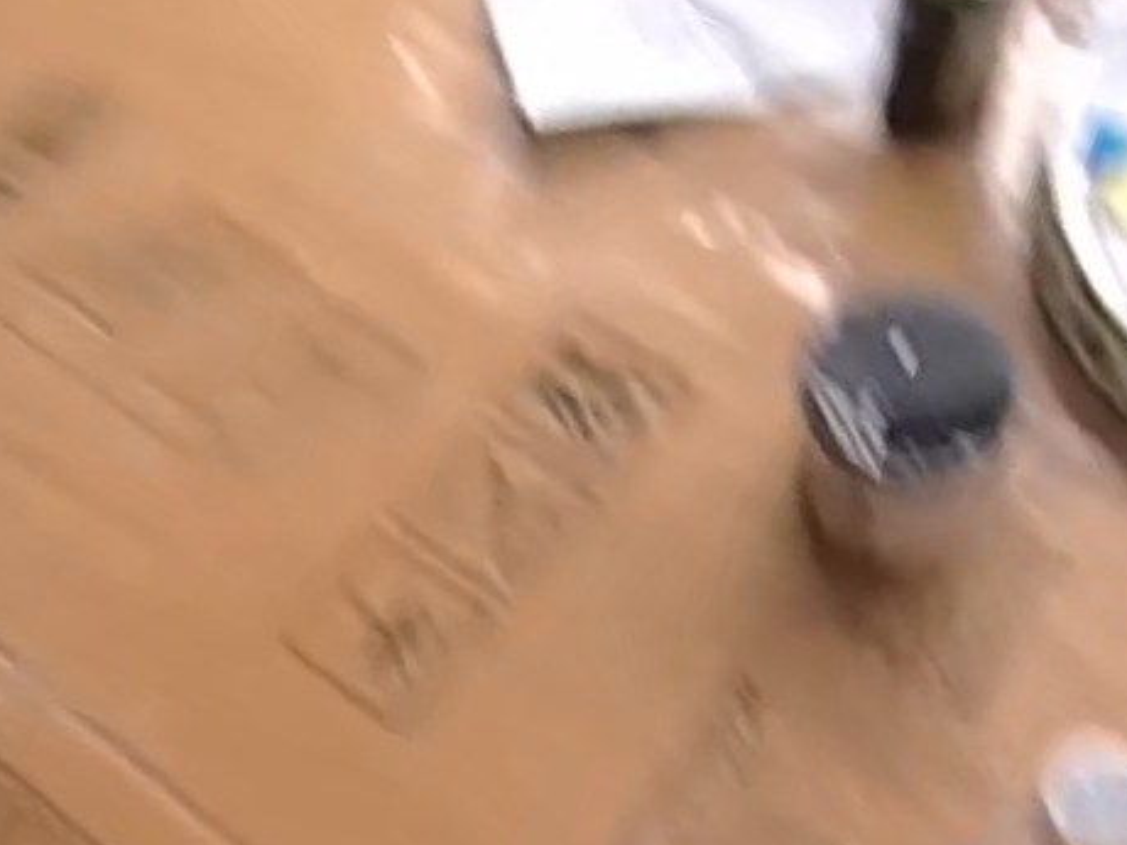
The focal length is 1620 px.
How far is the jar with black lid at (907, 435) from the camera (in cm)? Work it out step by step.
Edge pixels: (907, 291), (907, 580)
Actual size ≈ 11.3 cm
Size in the image = 580 - 291 = 289 px
Depth = focal length · actual size / size in the image = 1620 · 11.3 / 289 = 63.3 cm
